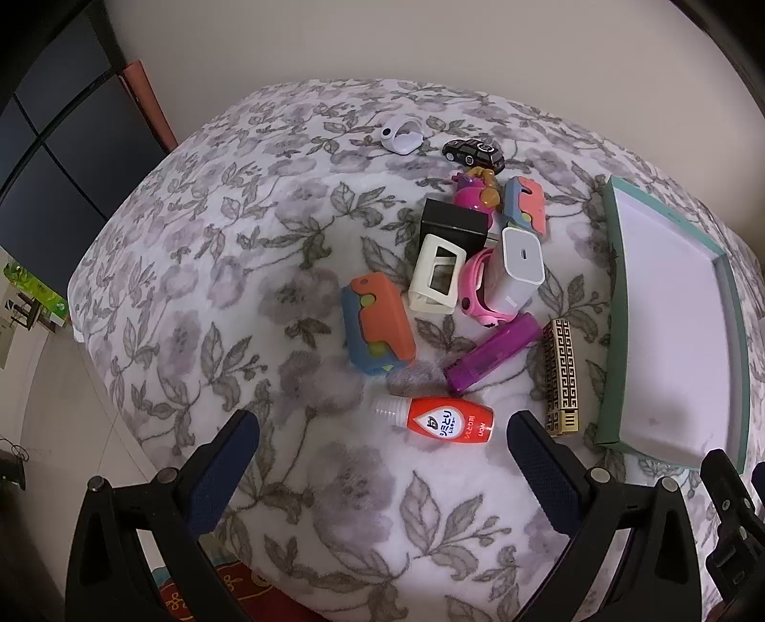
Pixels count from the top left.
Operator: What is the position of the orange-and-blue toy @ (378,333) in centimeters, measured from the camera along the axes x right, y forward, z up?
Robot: (-0.2, 19.2, -0.3)
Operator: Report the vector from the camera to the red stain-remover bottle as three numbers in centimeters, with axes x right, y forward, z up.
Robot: (4.2, 16.3, -5.3)
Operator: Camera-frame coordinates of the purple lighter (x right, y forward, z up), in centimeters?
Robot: (9.2, 19.0, -0.5)
